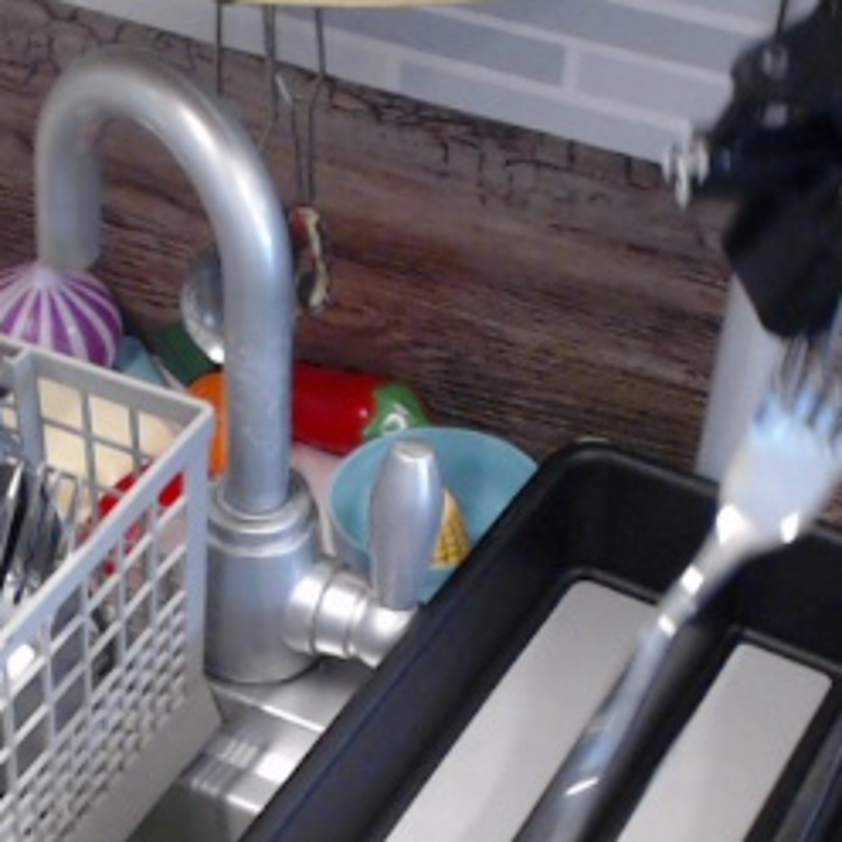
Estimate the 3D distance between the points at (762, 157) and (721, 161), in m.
0.010
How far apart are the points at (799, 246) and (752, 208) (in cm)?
1.4
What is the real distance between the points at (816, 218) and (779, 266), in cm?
2.5
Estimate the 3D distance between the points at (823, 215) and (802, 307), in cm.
2.8
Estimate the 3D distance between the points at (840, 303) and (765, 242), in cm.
2.2
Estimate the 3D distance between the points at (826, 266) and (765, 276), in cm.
2.1
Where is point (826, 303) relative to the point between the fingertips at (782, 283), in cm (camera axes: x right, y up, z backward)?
0.9, -0.5, 0.3
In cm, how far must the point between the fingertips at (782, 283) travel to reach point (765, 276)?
1.2
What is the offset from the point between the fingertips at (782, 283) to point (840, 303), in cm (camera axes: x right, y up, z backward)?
1.1, -0.6, 0.6
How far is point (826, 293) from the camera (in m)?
0.440
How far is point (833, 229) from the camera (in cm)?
40.1
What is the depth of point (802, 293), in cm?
42.0
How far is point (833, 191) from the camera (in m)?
0.398
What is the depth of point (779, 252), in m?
0.427
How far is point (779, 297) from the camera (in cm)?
42.2
